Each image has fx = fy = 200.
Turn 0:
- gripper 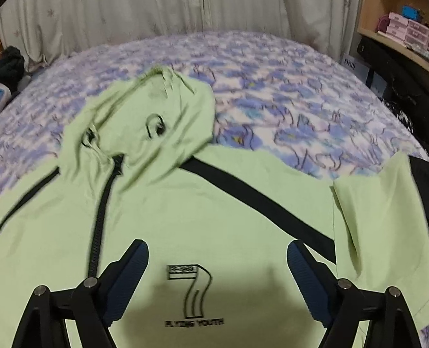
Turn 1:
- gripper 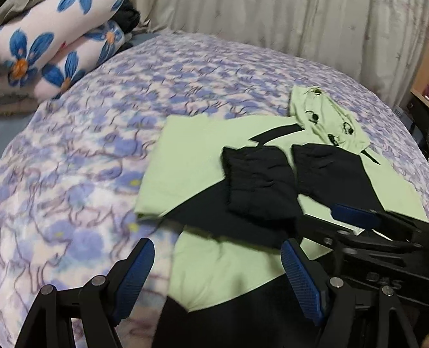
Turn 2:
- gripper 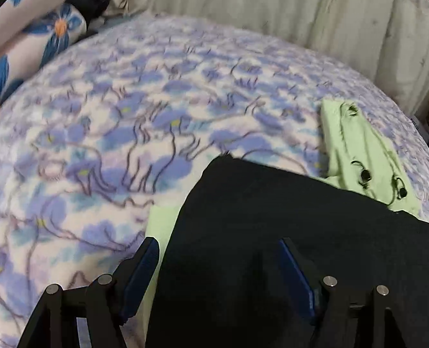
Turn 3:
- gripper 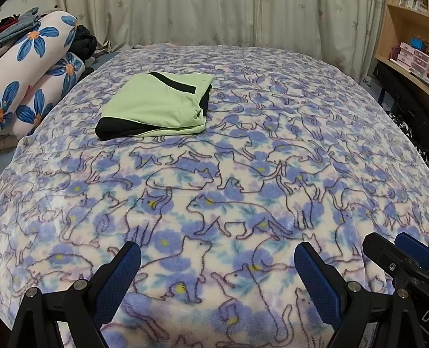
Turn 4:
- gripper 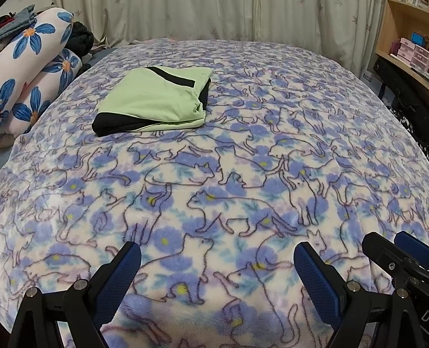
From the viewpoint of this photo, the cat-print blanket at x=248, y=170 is 34cm away.
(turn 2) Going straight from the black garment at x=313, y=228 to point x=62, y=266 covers 22cm.
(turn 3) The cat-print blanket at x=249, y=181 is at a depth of 34cm.
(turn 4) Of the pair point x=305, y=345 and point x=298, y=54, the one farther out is point x=298, y=54.
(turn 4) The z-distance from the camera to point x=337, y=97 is 59cm.
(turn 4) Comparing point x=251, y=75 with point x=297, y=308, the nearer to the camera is point x=297, y=308.
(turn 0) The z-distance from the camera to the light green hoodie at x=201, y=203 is 20cm.
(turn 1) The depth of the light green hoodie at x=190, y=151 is 29cm.
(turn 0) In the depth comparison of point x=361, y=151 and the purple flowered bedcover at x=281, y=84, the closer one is point x=361, y=151.
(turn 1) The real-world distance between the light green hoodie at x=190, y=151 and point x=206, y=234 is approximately 13cm.
